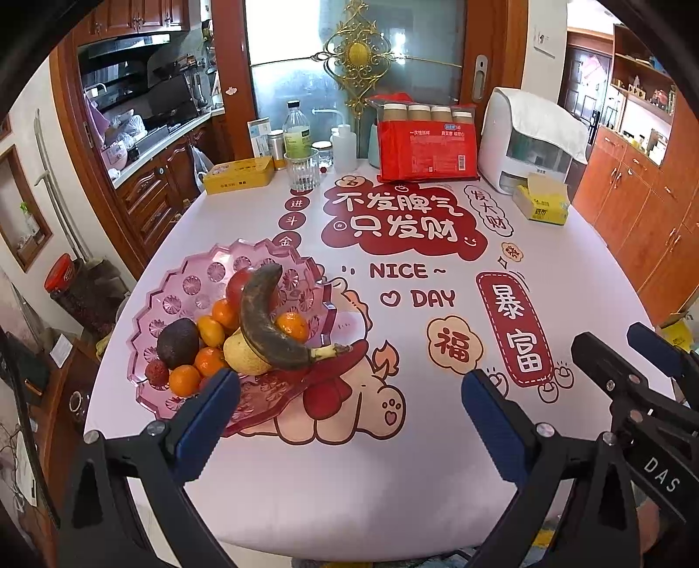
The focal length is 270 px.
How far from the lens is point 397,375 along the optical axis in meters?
0.312

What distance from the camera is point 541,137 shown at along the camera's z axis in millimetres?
431

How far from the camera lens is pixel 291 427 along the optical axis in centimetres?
27.2

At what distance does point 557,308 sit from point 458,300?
20.3 centimetres

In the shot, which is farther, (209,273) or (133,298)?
(133,298)

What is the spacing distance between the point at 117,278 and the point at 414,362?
155.0 cm

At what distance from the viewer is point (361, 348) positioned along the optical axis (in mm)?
337

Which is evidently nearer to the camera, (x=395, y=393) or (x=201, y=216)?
(x=395, y=393)

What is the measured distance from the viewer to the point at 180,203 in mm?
1461

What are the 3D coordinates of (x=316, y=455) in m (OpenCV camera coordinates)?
(-0.034, 0.171, 0.252)

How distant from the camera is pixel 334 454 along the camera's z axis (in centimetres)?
25.3

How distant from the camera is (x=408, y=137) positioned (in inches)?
21.03

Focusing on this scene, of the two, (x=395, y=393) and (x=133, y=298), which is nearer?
(x=395, y=393)

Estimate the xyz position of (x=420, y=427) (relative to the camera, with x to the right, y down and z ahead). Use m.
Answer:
(0.082, 0.148, 0.270)

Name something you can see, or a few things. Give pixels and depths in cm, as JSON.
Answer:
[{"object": "blackened banana", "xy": [261, 318], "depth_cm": 25.5}, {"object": "table", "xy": [349, 480], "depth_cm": 23.4}, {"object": "pink dish", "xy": [174, 284], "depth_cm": 33.7}]

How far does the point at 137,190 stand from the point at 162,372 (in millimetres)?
1379

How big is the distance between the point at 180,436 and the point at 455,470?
0.929 feet

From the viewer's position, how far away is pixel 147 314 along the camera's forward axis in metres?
0.296
